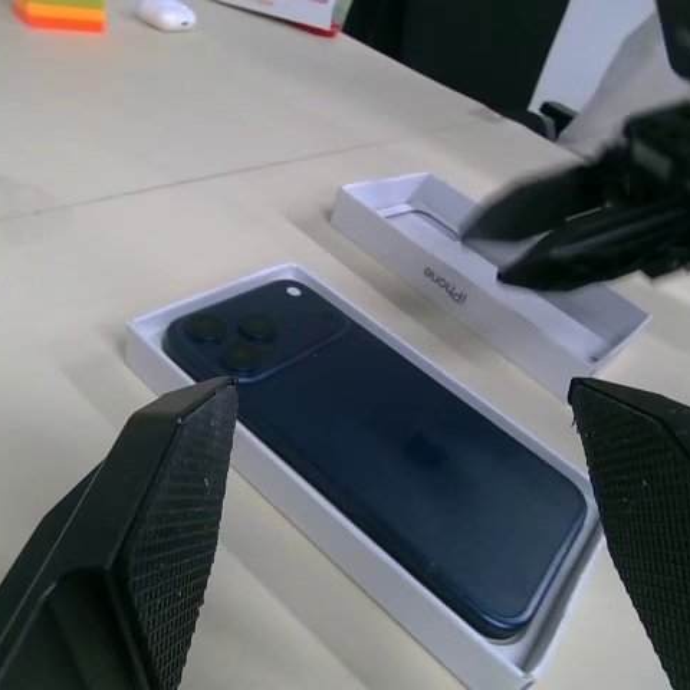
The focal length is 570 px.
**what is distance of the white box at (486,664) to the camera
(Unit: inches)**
5.8 in.

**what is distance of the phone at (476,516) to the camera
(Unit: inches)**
7.2 in.

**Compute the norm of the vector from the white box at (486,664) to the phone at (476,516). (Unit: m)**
0.046 m.

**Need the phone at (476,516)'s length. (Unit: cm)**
15.1 cm.

